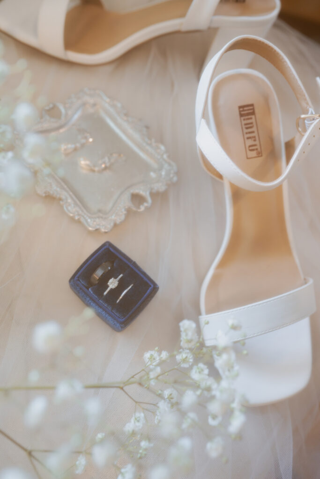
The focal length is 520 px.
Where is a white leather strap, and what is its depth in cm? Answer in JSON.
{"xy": [261, 315], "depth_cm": 34.4}
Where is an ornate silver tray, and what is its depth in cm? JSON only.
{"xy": [101, 161], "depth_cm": 38.5}
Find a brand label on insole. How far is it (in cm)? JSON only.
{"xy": [250, 131], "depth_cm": 39.0}
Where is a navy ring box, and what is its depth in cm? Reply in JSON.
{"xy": [113, 295], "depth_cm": 35.2}
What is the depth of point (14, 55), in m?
0.405
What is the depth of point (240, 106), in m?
0.388
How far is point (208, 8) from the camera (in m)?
0.374
